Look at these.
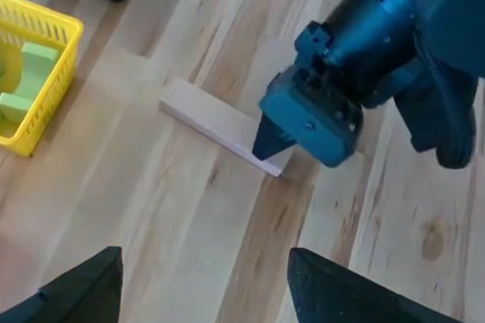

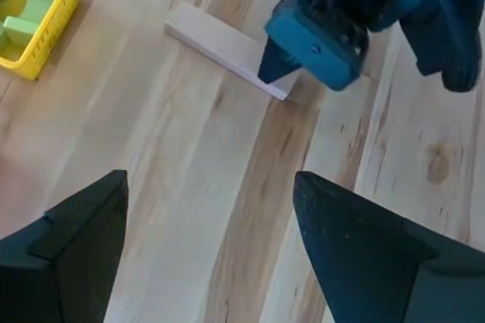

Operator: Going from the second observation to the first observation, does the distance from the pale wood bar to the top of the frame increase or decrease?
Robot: increase
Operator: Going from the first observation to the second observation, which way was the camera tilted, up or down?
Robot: down
